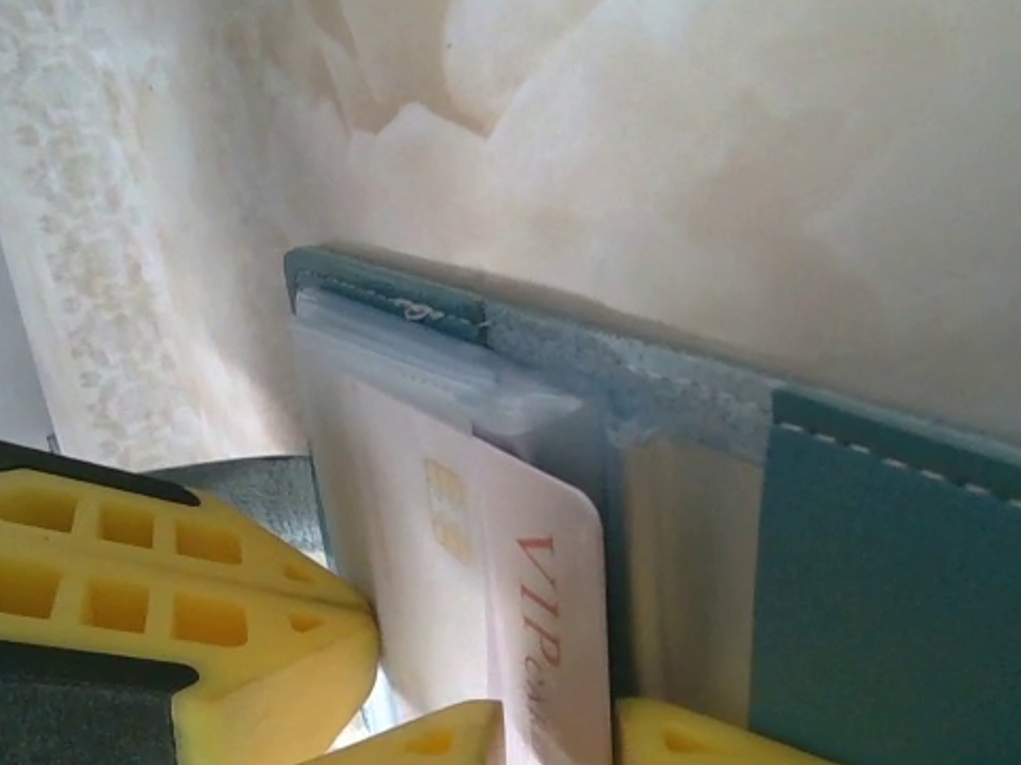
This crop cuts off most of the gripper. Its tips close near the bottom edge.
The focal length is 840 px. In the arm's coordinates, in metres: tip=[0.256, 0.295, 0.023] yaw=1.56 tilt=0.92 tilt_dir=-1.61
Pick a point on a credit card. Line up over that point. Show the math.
Credit card: at (551, 626)
Where the gripper would land: (560, 739)
Gap right in the picture ≈ -0.001 m
Gap up in the picture ≈ 0.015 m
Picture right, in the arm's axes = (cos(yaw), sin(yaw)) = (cos(1.56), sin(1.56)) = (0.011, 1.000)
Picture up, in the arm's axes = (-sin(yaw), cos(yaw)) = (-1.000, 0.011)
Move = gap right × picture right + gap up × picture up = -0.001 × (0.011, 1.000) + 0.015 × (-1.000, 0.011) = (-0.015, -0.001) m
Goal = tip + move = (0.256, 0.295) + (-0.015, -0.001) = (0.241, 0.294) m
Distance to move = √((-0.015)² + (-0.001)²) = 0.015 m
Lined up to begin with (within 0.02 m)? 0.015 < 0.02, so yes
